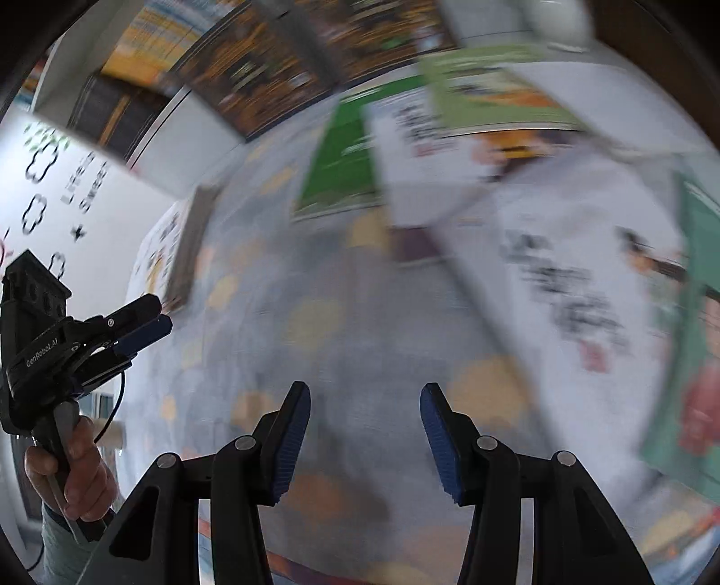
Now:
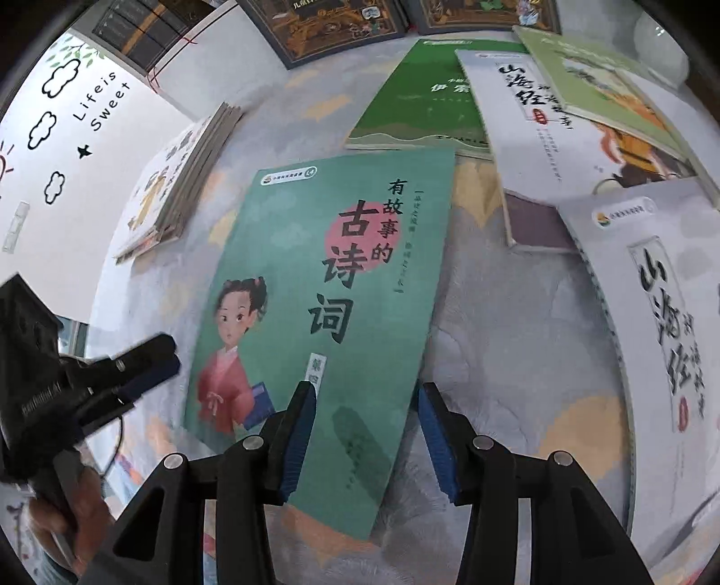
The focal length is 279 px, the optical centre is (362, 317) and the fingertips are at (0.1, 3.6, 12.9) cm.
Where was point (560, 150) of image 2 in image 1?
[439, 175]
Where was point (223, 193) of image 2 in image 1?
[214, 265]
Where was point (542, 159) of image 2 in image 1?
[422, 189]
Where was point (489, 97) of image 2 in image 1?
[389, 146]
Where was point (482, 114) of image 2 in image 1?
[385, 164]
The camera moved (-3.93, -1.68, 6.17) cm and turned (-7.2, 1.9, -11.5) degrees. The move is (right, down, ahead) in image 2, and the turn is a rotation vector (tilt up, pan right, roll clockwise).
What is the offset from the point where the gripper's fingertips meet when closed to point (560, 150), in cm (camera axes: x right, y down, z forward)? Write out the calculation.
Match in image 1: (439, 175)
Lens distortion: too large to triangulate
Depth: about 11.0 cm
Right of the camera: about 11.6 cm
Down from the camera: about -9.8 cm
From the fingertips = (right, down, depth) - fingertips = (11.6, -9.8, 11.0) - (0.1, 3.6, 12.9) = (11.5, -13.4, -1.9) cm
Would the fingertips close on that exact spot? no
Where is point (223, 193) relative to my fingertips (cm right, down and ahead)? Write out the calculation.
Match in image 1: (214, 265)
Lens distortion: too large to triangulate
Depth: about 23.4 cm
Right of the camera: about -13.9 cm
Down from the camera: about -12.4 cm
From the fingertips = (right, down, depth) - fingertips = (-13.9, -12.4, 23.4) - (0.1, 3.6, 12.9) = (-14.0, -16.0, 10.5) cm
Would the fingertips close on that exact spot? no
